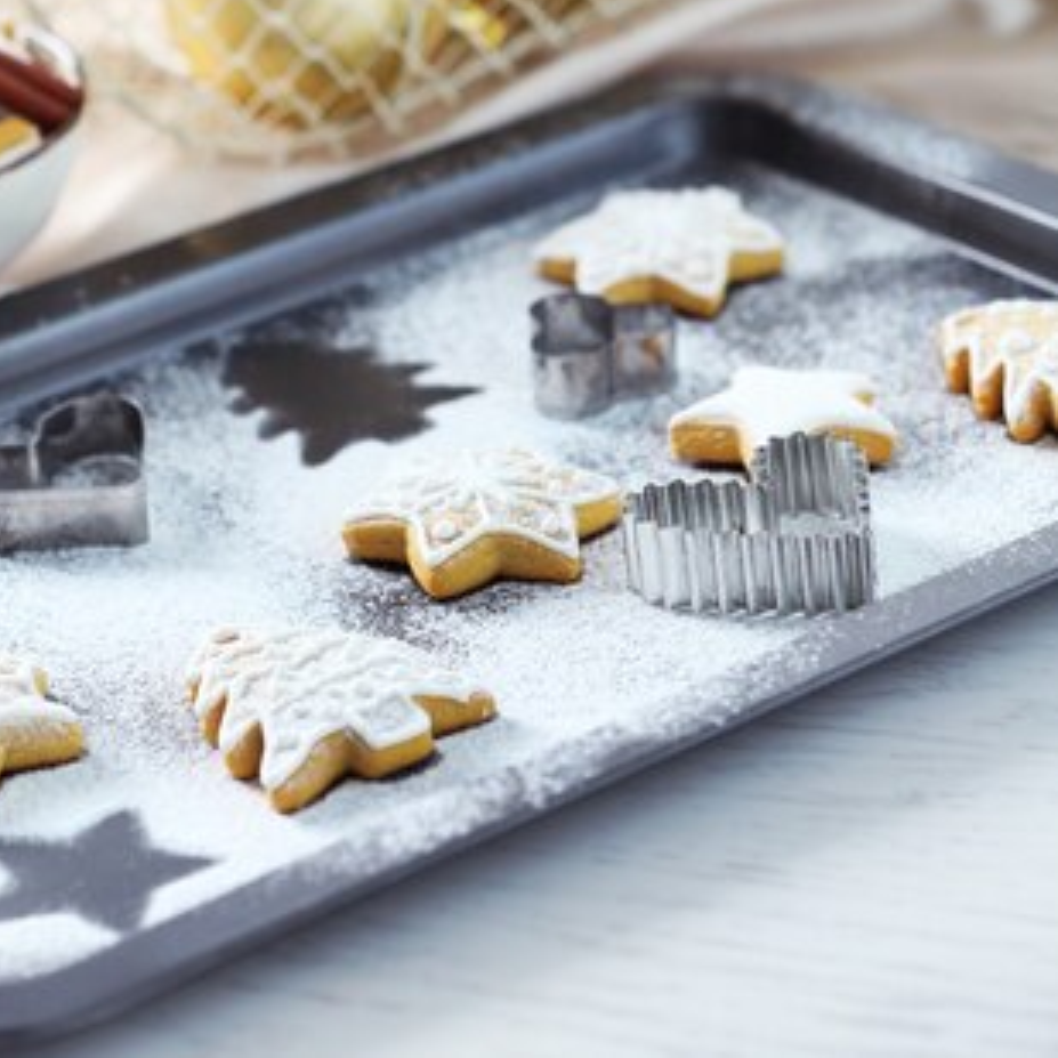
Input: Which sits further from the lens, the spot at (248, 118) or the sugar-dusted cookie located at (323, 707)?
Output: the spot at (248, 118)
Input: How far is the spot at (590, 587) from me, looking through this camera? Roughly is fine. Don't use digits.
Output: one hundred thirty-four centimetres
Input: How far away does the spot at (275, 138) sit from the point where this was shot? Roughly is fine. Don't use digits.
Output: one hundred sixty-two centimetres
